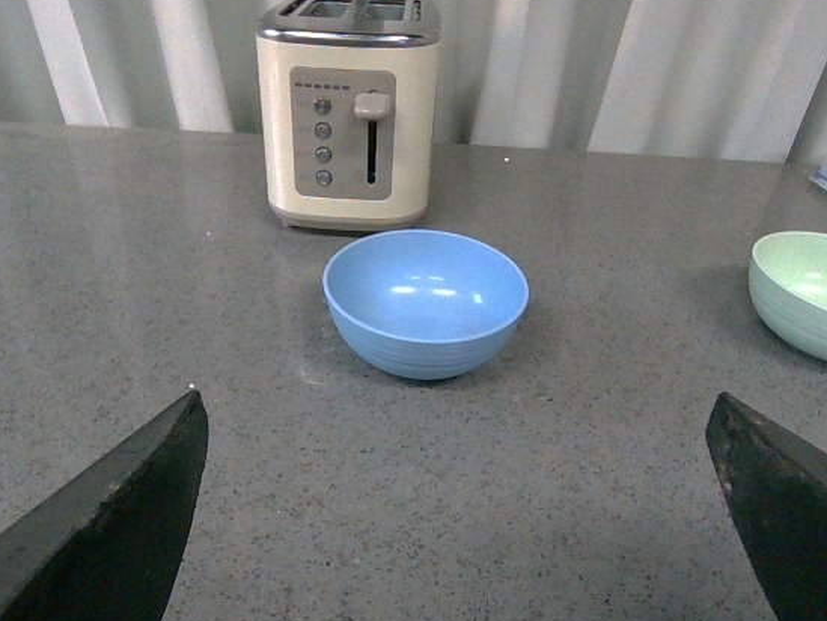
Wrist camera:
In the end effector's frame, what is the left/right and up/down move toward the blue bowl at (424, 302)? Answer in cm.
right 1.3 and down 17.0
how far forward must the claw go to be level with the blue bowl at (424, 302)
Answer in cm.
31.6
